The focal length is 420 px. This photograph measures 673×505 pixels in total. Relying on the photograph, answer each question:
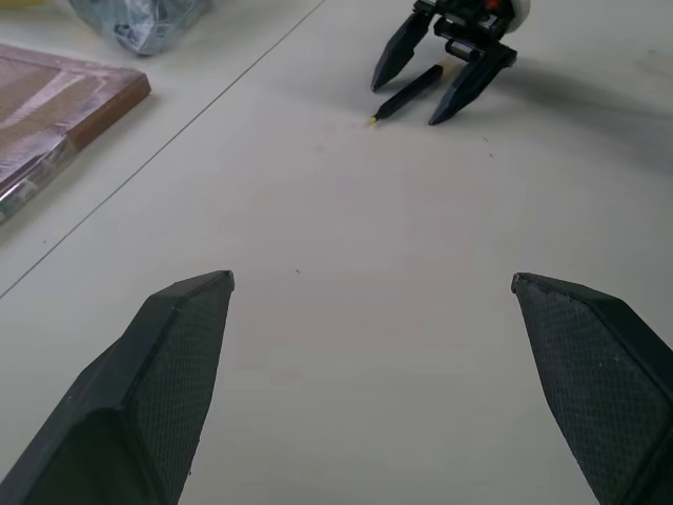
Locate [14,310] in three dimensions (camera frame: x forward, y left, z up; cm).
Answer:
(19.8, 15.9, -2.8)

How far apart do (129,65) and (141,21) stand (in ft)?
0.124

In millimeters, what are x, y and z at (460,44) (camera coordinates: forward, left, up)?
(315, -94, 161)

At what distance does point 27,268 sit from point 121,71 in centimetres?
18.6

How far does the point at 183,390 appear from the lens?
0.070 meters

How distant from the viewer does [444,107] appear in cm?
29.7

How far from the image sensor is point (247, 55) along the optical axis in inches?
14.40

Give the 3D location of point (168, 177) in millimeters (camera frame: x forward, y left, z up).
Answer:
(262, 108, 49)

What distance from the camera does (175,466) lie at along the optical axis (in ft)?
0.221

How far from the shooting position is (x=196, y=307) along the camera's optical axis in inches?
3.07

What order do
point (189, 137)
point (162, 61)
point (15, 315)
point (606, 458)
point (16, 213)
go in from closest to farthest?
point (606, 458)
point (15, 315)
point (16, 213)
point (189, 137)
point (162, 61)

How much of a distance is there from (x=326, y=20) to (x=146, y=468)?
448 millimetres

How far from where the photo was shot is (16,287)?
0.677ft

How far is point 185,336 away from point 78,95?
30.9 centimetres

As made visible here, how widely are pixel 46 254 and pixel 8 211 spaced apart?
0.042 m

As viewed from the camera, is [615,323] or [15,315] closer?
[615,323]

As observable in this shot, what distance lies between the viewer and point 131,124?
0.296 metres

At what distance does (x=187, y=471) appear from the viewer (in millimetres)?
72

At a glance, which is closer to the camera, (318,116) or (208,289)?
(208,289)

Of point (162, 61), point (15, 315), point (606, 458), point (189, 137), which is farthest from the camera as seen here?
point (162, 61)

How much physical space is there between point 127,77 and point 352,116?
0.178 metres

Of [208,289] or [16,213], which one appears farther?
[16,213]

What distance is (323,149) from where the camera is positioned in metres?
0.280
